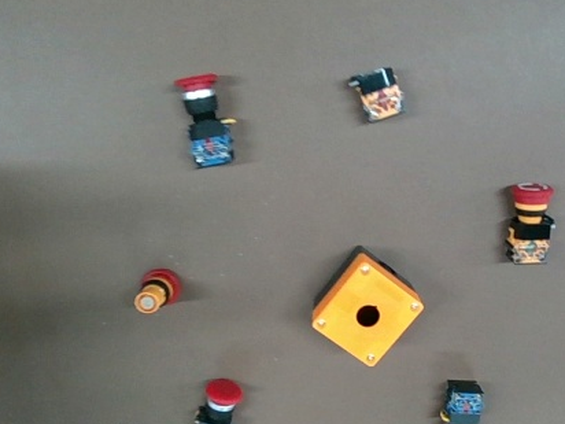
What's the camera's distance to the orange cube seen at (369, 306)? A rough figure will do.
It's about 48 centimetres away.
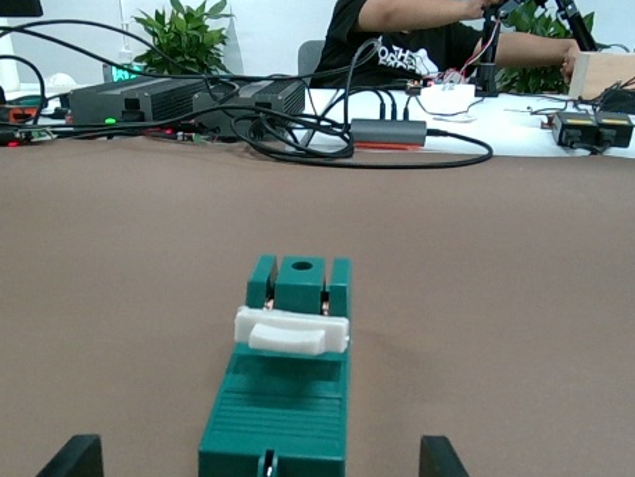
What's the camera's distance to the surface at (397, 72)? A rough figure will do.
It's about 166 centimetres away.
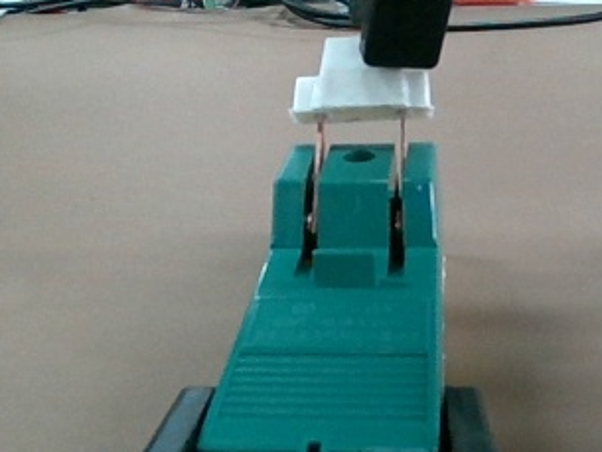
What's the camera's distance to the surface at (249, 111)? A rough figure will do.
It's about 40 centimetres away.
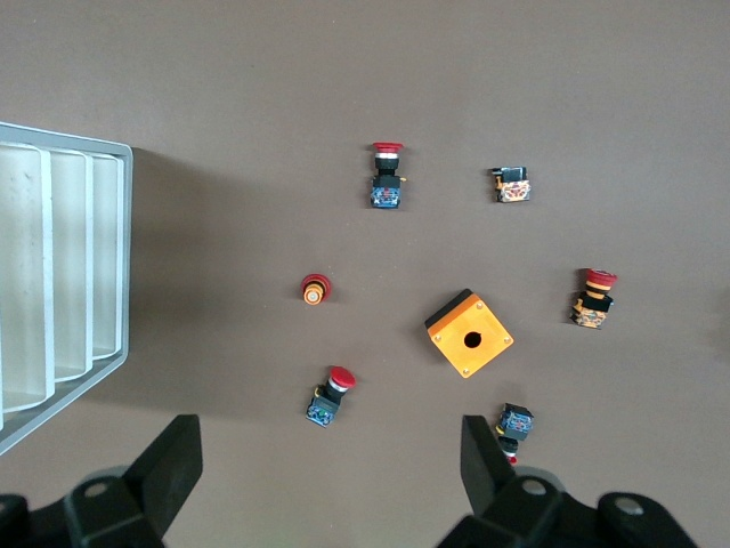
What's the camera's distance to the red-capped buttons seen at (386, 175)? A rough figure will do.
It's about 54 centimetres away.
